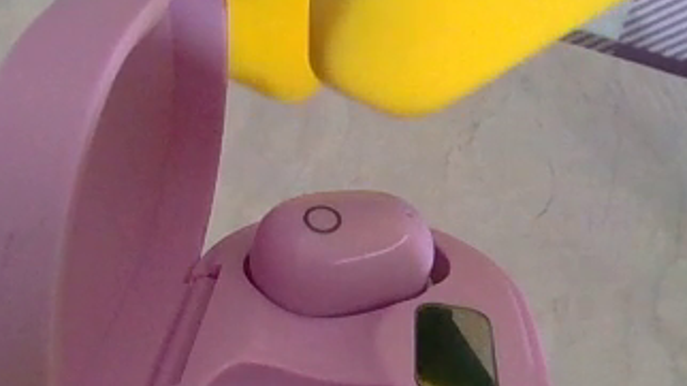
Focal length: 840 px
Prompt: At what distance from the camera does the lid appear? I need it in centimeters. Reply in plain English.
Response: The distance from the camera to the lid comes out to 6.0 cm.

Prompt: How wide does the hand have to open to take the small purple earbud? I need it in centimeters. Reply in plain English.
Response: The breadth of the small purple earbud is about 2.1 cm.

Prompt: the depth at the pink charging case? I need it in centimeters. Reply in plain English.
Response: The camera sees the pink charging case at a depth of 8.2 cm.

Prompt: From this vantage point, how far off is the small purple earbud? I need it in centimeters. Reply in plain English.
Response: Measured from the camera, the small purple earbud is 9.1 cm away.

